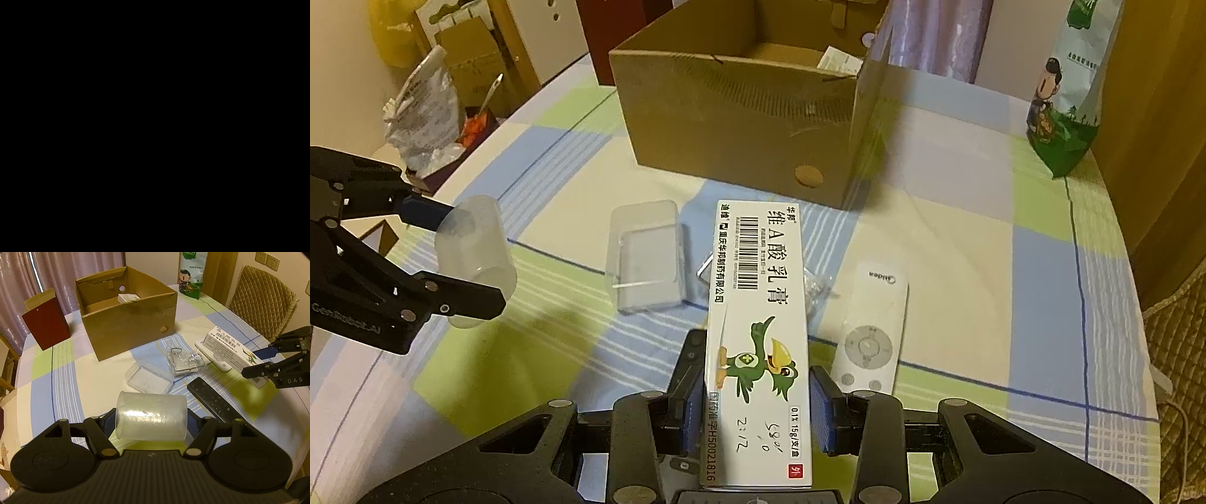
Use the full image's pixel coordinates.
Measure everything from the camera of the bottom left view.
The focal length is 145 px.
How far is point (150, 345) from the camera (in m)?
0.354
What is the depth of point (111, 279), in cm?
44.8
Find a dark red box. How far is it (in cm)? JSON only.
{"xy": [46, 323], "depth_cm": 29.9}
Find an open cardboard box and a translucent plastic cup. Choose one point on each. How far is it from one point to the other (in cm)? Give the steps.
Open cardboard box: at (127, 329), depth: about 29.5 cm
Translucent plastic cup: at (152, 417), depth: about 13.1 cm
Difference across the image: about 14.7 cm
Depth difference = 29.5 - 13.1 = 16.4 cm
Straight-line distance = sqrt(difference across the image^2 + depth difference^2) = sqrt(14.7^2 + 16.4^2) = 22.0 cm
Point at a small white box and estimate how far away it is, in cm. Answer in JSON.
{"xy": [127, 297], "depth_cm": 43.5}
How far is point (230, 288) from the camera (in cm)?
79.7
